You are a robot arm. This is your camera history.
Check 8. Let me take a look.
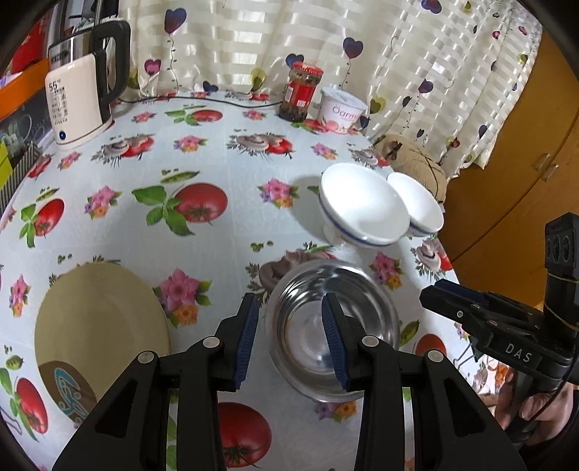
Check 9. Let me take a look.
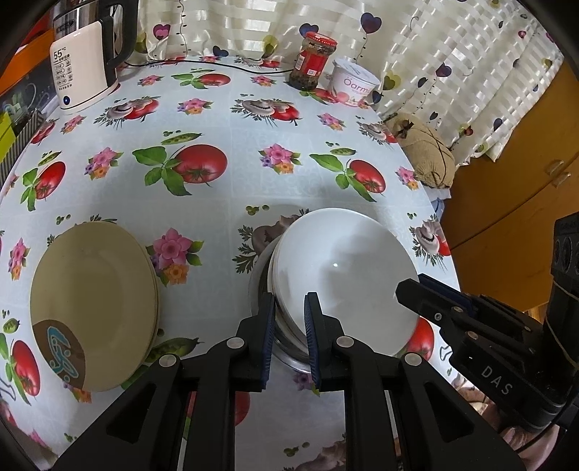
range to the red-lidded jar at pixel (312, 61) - 0.330 m
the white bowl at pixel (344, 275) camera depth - 0.175 m
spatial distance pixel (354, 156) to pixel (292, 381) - 0.328 m
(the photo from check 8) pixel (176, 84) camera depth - 0.391 m
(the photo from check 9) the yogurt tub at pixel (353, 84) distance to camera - 0.372 m
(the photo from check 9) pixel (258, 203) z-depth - 0.242 m
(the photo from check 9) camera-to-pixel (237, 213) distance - 0.229 m
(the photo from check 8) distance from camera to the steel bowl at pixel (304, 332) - 0.200 m
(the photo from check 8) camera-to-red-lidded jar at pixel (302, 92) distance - 0.382 m
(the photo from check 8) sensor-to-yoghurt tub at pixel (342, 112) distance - 0.420 m
